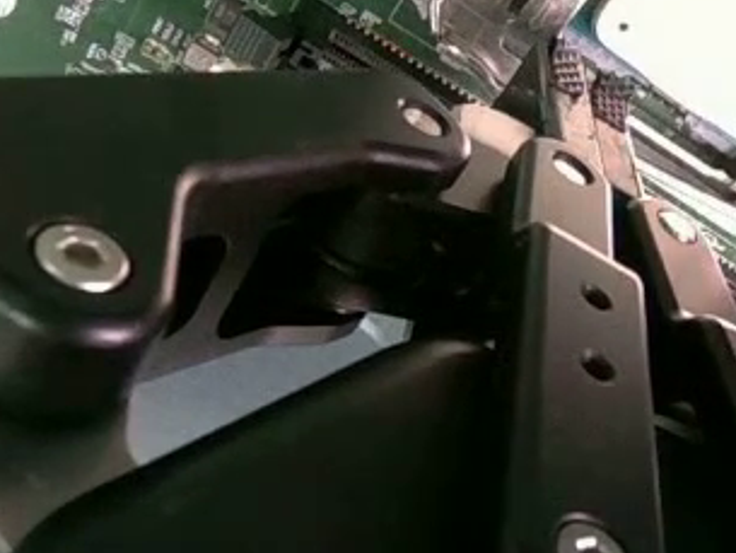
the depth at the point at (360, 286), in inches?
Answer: 4.6 inches
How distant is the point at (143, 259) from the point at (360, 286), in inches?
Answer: 1.6 inches
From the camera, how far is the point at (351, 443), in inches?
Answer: 3.1 inches
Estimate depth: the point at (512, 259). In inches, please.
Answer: 4.1 inches
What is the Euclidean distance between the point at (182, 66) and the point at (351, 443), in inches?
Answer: 4.2 inches
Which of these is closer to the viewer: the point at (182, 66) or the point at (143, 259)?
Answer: the point at (143, 259)
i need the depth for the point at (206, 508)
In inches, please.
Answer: 2.7 inches
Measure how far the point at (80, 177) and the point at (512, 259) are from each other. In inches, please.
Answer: 1.8 inches
